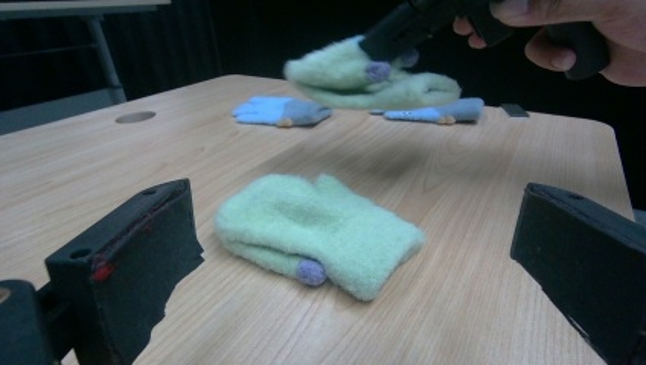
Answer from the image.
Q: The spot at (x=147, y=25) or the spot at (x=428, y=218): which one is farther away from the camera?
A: spot at (x=147, y=25)
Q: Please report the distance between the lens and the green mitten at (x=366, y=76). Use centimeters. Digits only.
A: 22.0
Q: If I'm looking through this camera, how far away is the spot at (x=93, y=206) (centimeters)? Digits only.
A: 25.0
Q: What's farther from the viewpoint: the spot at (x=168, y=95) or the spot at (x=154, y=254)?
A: spot at (x=168, y=95)
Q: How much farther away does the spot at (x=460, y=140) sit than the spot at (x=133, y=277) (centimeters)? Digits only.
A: 26.7
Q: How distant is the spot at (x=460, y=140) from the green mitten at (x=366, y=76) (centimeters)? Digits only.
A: 16.2
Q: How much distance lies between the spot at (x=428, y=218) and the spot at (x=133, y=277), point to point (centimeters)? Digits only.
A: 19.2
